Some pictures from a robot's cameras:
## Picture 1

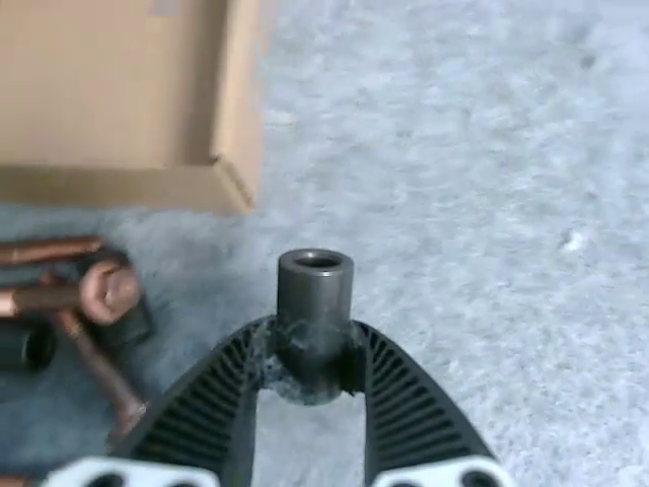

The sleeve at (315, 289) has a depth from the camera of 9.9 cm.
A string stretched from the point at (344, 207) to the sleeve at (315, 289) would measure 9.2 cm.
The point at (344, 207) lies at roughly 18.7 cm from the camera.
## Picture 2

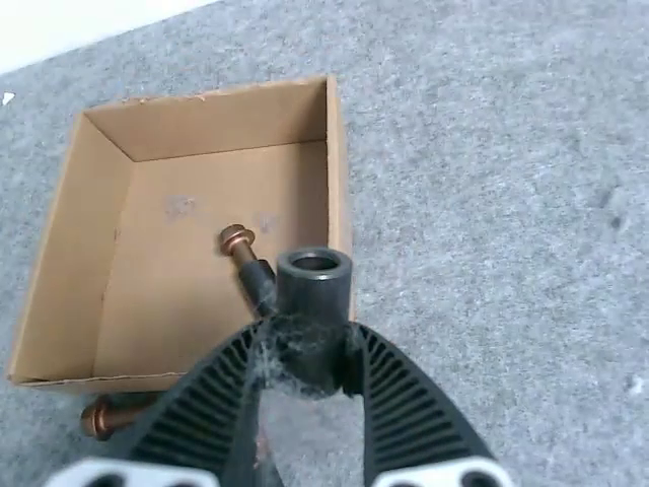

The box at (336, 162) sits 22.2 cm from the camera.
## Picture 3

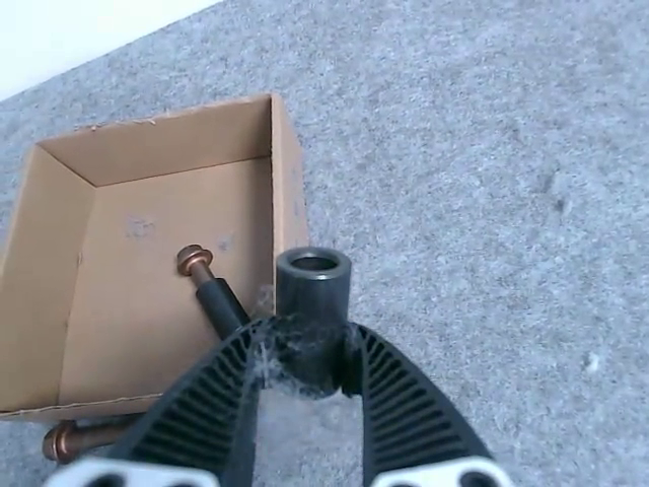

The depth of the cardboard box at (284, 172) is 23.2 cm.
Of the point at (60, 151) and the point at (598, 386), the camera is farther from the point at (60, 151).
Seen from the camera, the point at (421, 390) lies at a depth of 9.6 cm.
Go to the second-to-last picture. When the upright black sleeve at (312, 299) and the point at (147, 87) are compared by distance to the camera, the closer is the upright black sleeve at (312, 299).
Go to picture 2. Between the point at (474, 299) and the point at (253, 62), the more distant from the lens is the point at (253, 62).
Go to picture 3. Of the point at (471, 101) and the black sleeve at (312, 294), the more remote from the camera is the point at (471, 101).
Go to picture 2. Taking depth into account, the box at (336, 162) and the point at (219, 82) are 15.9 cm apart.
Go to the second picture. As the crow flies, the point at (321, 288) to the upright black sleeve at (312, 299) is 0.3 cm.
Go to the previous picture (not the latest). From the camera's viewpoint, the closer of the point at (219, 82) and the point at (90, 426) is the point at (90, 426).
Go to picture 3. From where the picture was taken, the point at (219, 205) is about 28.6 cm away.
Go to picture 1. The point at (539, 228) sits 18.6 cm from the camera.
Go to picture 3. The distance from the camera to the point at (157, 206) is 29.5 cm.
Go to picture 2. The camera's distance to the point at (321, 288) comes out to 10.3 cm.
